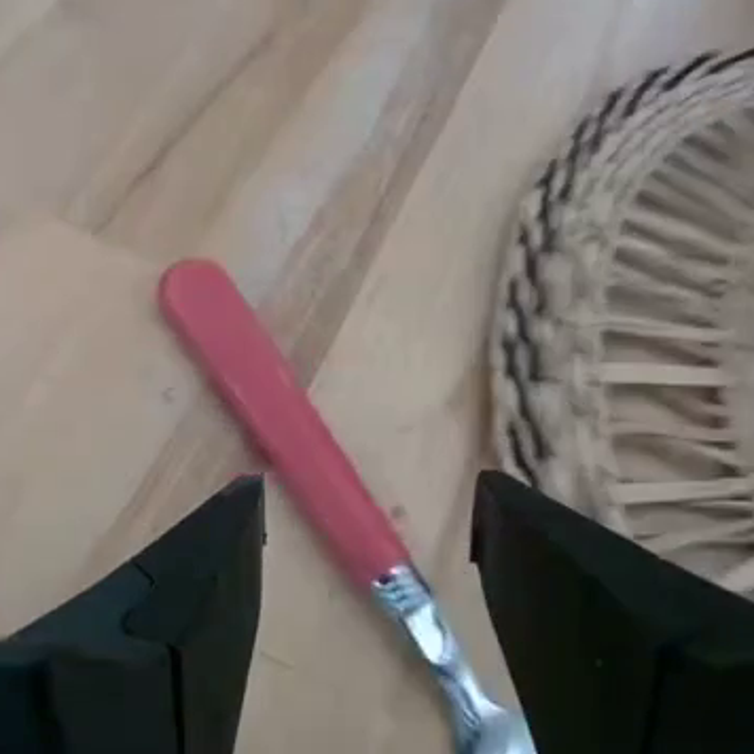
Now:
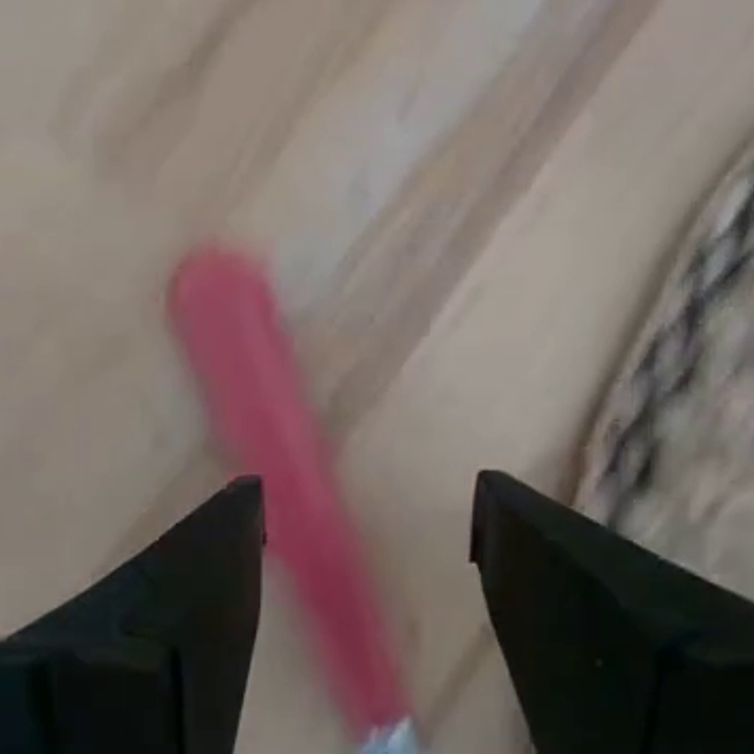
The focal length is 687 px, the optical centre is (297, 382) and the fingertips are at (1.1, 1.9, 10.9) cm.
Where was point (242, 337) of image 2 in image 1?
[222, 313]
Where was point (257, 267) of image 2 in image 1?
[224, 272]
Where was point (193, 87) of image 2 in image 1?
[156, 176]
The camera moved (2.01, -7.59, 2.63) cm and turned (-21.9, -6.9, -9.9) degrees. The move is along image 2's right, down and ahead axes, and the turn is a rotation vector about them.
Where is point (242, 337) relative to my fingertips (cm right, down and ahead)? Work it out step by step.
Same point in image 1: (222, 313)
Lens distortion: small
With the camera's turn undone = (222, 313) rotated by (21.9, 6.9, 9.9) degrees = (341, 18)
Shift in y = 18 - 337 = -319 px
Pixels from centre = 18 - 382 = -364 px
Depth = (focal length * move down - pixels from centre * move ahead) / shift = (687 * (-7.59) - (-364) * 2.63) / (-319) = (-5214.33 - (-957.32)) / (-319) = -4257.01 / (-319) = 13.3 cm
Right of the camera = (x - centre x) * depth / focal length = (242 - 297) * 13.3 / 687 = -1.1 cm
Down from the camera = (y - centre y) * depth / focal length = (337 - 382) * 13.3 / 687 = -0.9 cm
From the fingertips = (right, down, depth) - fingertips = (-1.1, -0.9, 13.3) - (1.1, 1.9, 10.9) = (-2.2, -2.8, 2.4) cm
If I closed now, would that point be between the fingertips? no
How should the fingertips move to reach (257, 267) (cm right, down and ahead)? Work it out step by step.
Same point in image 1: (224, 272)
Lens distortion: small
With the camera's turn undone = (224, 272) rotated by (21.9, 6.9, 9.9) degrees = (351, -34)
Shift in y = -34 - 267 = -301 px
Pixels from centre = -34 - 382 = -416 px
Depth = (focal length * move down - pixels from centre * move ahead) / shift = (687 * (-7.59) - (-416) * 2.63) / (-301) = (-5214.33 - (-1094.08)) / (-301) = -4120.25 / (-301) = 13.7 cm
Right of the camera = (x - centre x) * depth / focal length = (257 - 297) * 13.7 / 687 = -0.8 cm
Down from the camera = (y - centre y) * depth / focal length = (267 - 382) * 13.7 / 687 = -2.3 cm
From the fingertips = (right, down, depth) - fingertips = (-0.8, -2.3, 13.7) - (1.1, 1.9, 10.9) = (-1.9, -4.2, 2.8) cm
If I closed now, would that point be between the fingertips? no
